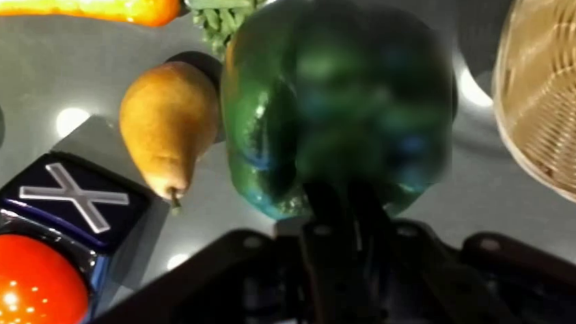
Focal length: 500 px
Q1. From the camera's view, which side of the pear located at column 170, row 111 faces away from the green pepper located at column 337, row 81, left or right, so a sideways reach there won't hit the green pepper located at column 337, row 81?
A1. Left

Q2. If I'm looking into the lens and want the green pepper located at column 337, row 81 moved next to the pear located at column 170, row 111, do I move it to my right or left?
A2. Right

